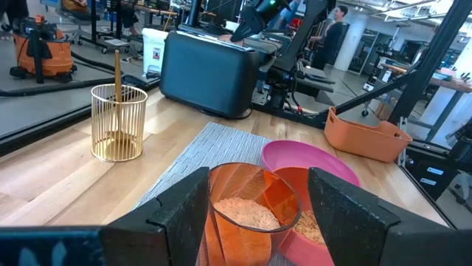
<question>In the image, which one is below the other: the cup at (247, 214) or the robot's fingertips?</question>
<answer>the cup at (247, 214)</answer>
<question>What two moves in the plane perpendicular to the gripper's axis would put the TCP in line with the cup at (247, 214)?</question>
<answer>0.1 centimetres left / 9.9 centimetres down</answer>
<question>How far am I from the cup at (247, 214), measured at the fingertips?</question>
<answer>about 14.0 centimetres</answer>
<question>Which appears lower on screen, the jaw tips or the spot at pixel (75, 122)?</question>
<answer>the jaw tips</answer>
